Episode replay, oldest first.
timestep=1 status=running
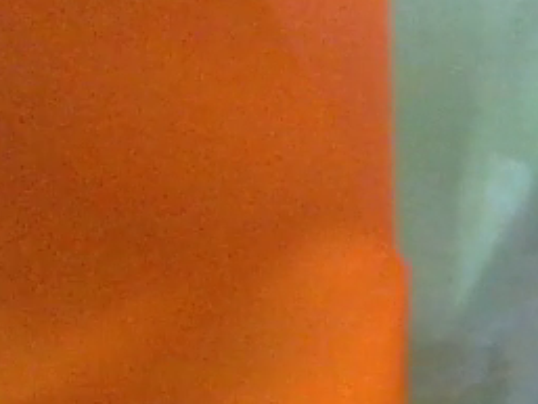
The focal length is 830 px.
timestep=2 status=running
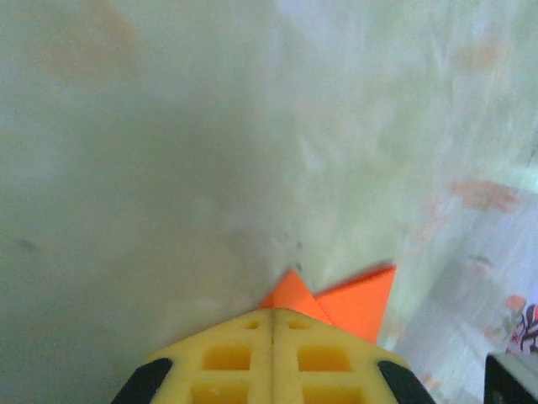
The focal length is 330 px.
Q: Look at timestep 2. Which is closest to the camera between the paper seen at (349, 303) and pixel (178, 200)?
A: Pixel (178, 200).
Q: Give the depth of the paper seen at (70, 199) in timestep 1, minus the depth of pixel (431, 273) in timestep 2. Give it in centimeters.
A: -9.7 cm.
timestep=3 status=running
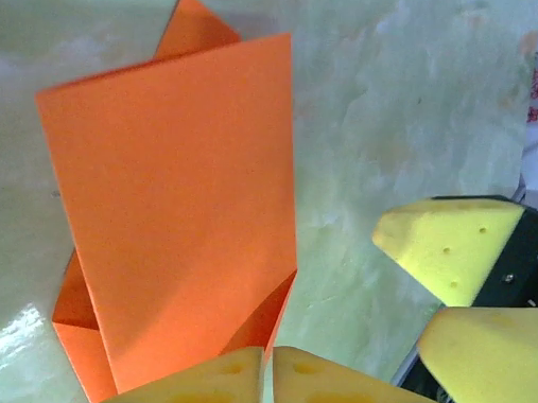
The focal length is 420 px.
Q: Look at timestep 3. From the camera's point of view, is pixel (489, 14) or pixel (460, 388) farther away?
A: Pixel (489, 14).
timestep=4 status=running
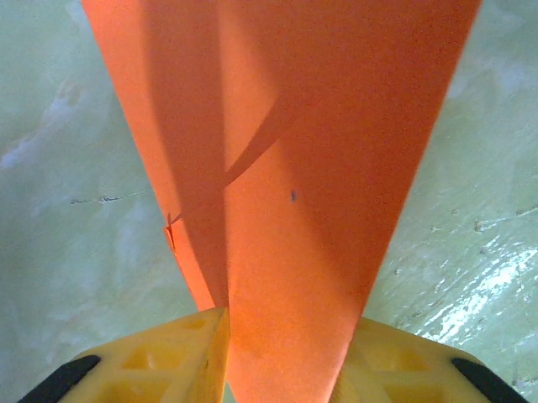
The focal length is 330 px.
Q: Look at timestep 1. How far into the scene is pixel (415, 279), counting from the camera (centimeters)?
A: 11.5 cm.
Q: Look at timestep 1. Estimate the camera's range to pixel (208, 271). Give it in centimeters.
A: 9.1 cm.
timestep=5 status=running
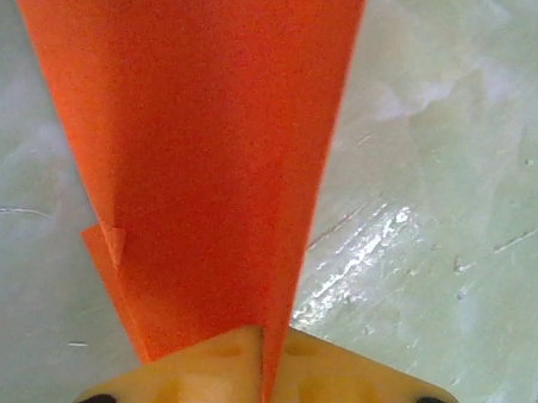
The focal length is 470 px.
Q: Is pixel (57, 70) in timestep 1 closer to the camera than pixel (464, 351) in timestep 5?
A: Yes.
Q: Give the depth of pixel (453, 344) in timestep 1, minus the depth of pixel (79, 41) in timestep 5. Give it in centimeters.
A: 3.8 cm.
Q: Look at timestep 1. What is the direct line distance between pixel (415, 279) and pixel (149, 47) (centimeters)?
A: 5.2 cm.
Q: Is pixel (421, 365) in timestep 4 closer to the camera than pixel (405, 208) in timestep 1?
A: Yes.
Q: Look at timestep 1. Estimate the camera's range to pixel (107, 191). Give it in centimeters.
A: 8.2 cm.
